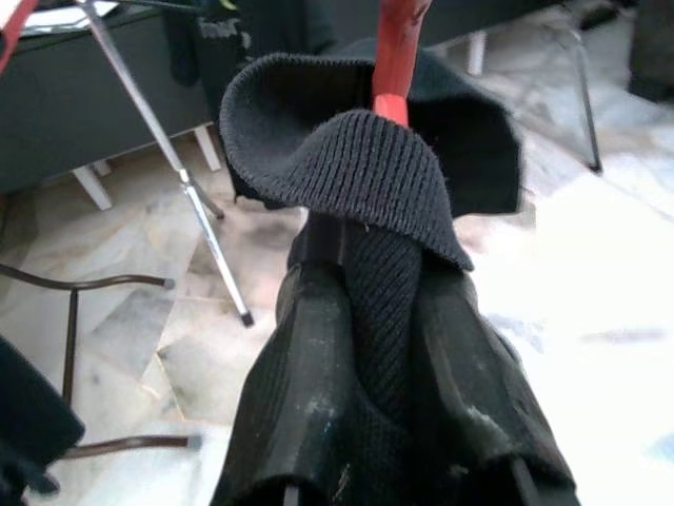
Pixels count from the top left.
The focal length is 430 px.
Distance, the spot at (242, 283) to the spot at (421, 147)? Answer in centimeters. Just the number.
108.8
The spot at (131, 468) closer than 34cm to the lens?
No.
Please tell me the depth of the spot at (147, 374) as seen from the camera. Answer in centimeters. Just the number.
97.5
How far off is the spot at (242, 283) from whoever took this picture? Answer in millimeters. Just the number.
1123
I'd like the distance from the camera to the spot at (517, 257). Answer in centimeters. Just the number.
104.6
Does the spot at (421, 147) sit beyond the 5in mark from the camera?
No.
